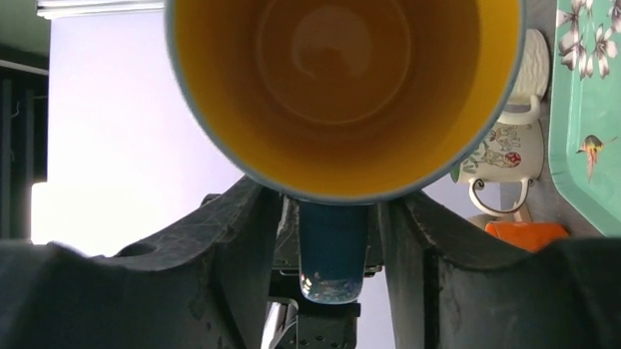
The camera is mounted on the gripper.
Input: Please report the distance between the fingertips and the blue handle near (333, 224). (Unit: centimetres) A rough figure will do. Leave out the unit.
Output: 3
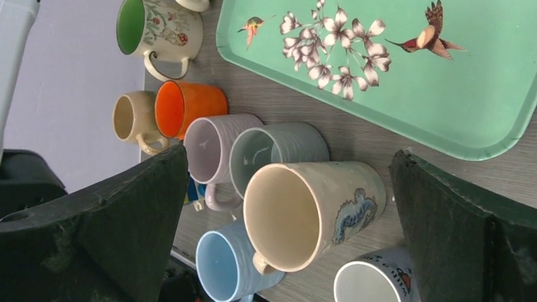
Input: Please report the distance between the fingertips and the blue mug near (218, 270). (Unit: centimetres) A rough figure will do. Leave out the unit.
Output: 39
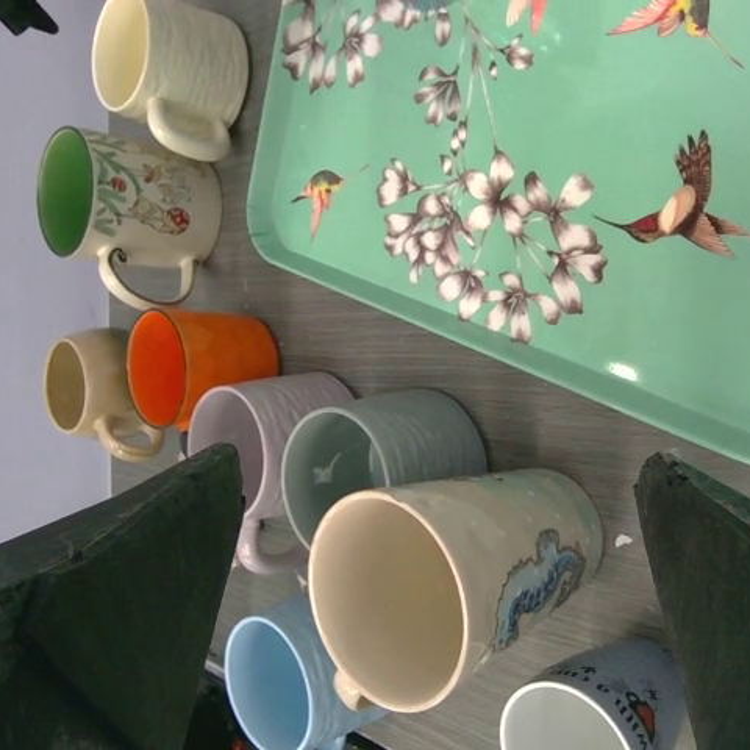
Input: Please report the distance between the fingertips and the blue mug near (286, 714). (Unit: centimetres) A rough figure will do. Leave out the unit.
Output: 38
